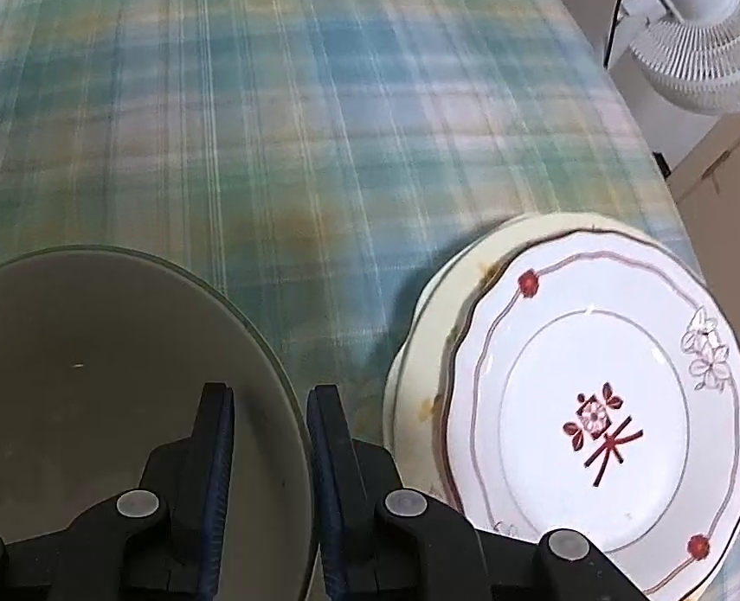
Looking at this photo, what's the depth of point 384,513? 8.1 cm.
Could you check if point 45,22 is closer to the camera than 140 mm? No.
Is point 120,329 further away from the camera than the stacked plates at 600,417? No.
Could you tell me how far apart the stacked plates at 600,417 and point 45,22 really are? 42.8 cm.
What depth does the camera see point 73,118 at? 26.7 cm.
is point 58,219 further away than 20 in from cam No.
